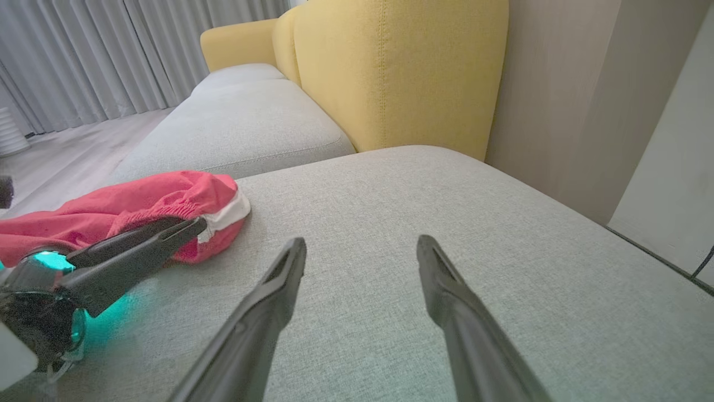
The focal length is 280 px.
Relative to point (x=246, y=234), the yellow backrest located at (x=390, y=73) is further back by 9.7in.
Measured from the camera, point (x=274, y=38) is 83.6in away.
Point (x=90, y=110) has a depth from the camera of 108.6in.
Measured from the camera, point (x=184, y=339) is 7.3in away.
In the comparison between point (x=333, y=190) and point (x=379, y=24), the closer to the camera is point (x=333, y=190).
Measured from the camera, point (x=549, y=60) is 19.5in away.
